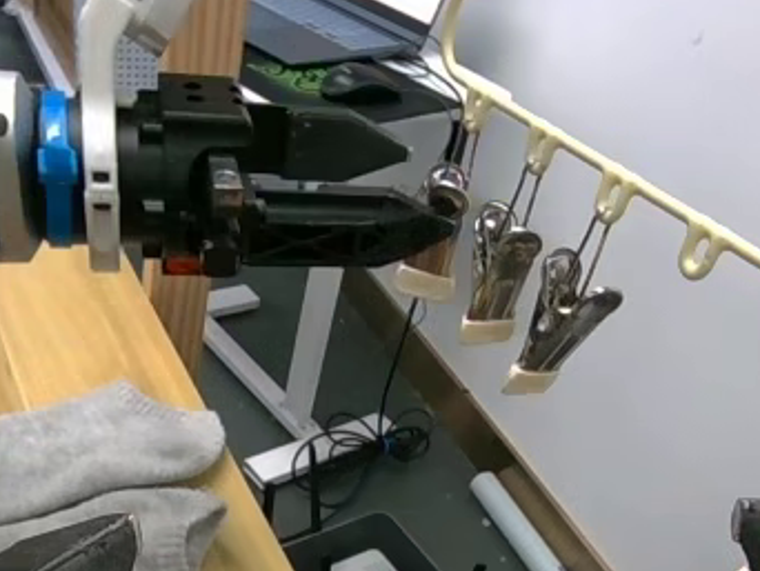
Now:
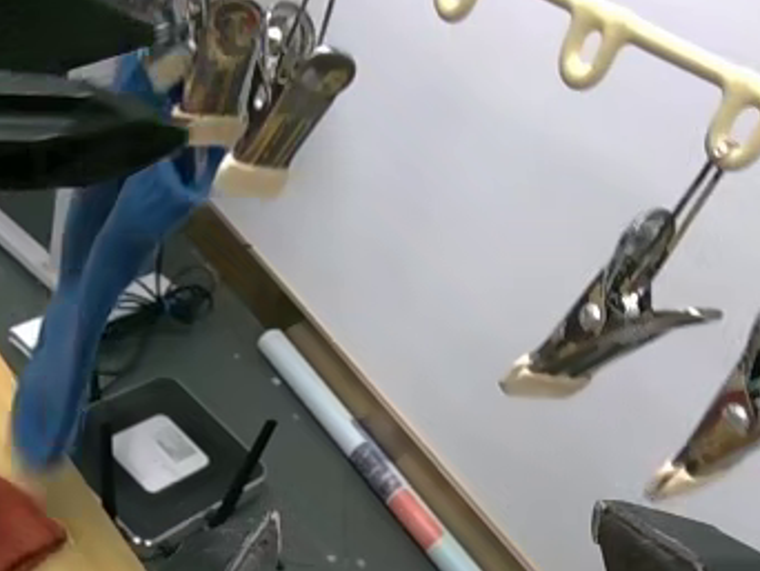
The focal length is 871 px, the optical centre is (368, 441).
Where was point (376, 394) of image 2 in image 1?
[584, 541]
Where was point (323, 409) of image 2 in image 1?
[531, 554]
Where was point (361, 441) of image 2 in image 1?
out of view
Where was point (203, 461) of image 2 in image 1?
out of view
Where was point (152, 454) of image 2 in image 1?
out of view
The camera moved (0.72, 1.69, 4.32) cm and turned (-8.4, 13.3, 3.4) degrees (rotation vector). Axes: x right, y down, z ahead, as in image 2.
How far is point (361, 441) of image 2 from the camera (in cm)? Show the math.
In image 1: out of view, so can't triangulate
Depth by eye ≈ 130.8 cm
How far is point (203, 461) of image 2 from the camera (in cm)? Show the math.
In image 1: out of view, so can't triangulate
Depth by eye ≈ 116.5 cm
